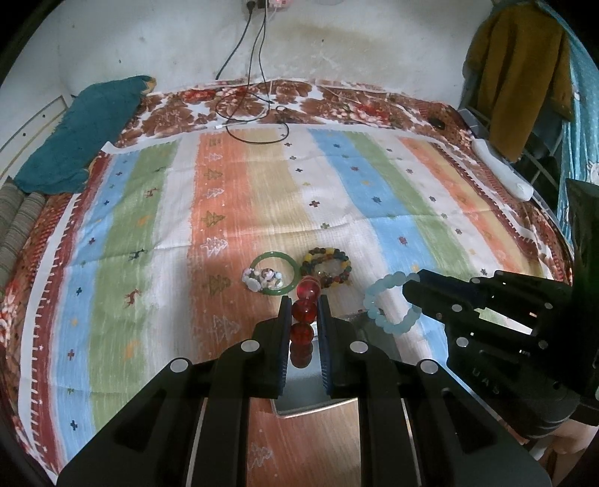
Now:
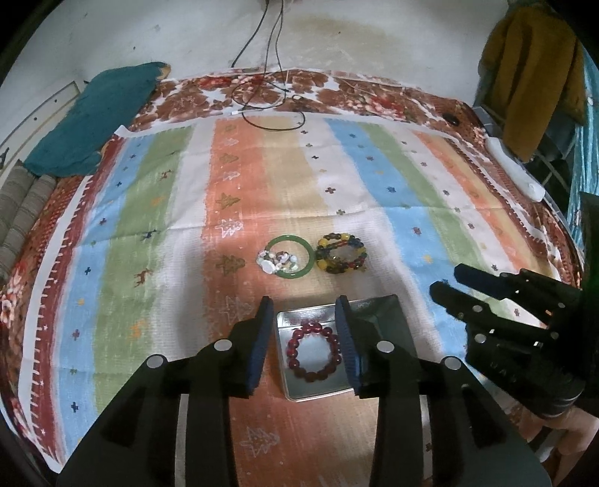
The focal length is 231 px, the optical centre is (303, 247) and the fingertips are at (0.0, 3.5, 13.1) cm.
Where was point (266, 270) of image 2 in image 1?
[252, 288]
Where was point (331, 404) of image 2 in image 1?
[322, 418]
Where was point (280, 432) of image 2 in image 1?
[273, 447]
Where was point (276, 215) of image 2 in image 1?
[261, 232]
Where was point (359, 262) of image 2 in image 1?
[344, 275]
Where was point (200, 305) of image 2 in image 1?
[189, 325]
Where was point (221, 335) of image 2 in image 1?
[210, 354]
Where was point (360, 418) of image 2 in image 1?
[351, 431]
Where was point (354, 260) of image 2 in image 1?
[339, 275]
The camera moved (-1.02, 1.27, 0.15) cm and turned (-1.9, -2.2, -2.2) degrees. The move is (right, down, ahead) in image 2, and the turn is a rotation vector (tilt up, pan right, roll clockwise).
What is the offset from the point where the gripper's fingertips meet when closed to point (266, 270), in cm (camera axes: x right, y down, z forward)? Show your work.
Same point in image 1: (252, 288)
Lens distortion: small
Corrected for the turn = (252, 288) rotated by (1.9, 2.2, 2.2) degrees = (260, 278)
Disparity in y = 278 − 270 = 8 px, too small to triangulate
Estimated depth ≈ 31.5 cm
Right of the camera = (x − centre x) × depth ÷ focal length = (266 − 303) × 31.5 ÷ 231 = -5.0 cm
Down from the camera = (y − centre y) × depth ÷ focal length = (270 − 247) × 31.5 ÷ 231 = 3.1 cm
From the fingertips = (right, down, depth) − fingertips = (-5.0, 3.1, 31.5) − (0.0, 3.5, 13.1) = (-5.0, -0.4, 18.4) cm
Between the fingers? no
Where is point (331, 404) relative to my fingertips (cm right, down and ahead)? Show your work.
Same point in image 1: (322, 418)
Lens distortion: too large to triangulate
Estimated depth ≈ 22.1 cm
Right of the camera ≈ 3.3 cm
Down from the camera ≈ 18.1 cm
From the fingertips = (right, down, depth) − fingertips = (3.3, 18.1, 22.1) − (0.0, 3.5, 13.1) = (3.3, 14.6, 9.0) cm
Between the fingers? no
